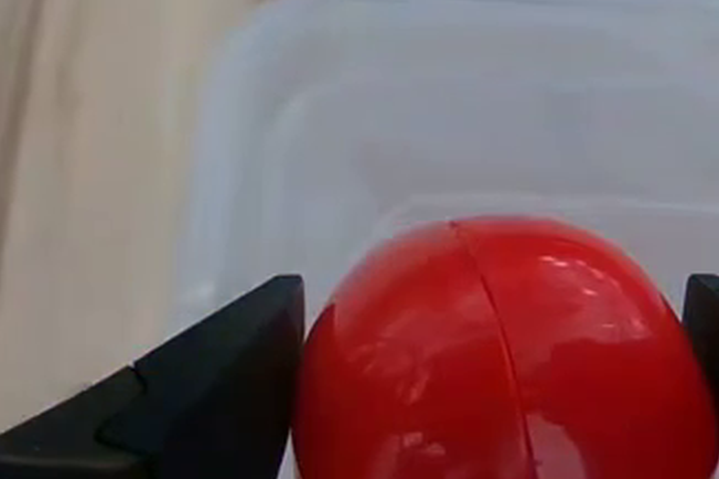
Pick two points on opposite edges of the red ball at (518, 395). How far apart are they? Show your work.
Physical span ≈ 5.1 cm
Edges: (298, 395), (709, 395)
Span in pixels = 709 - 298 = 411 px
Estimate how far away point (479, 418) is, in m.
0.08
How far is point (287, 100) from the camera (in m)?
0.21
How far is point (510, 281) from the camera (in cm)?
8.8
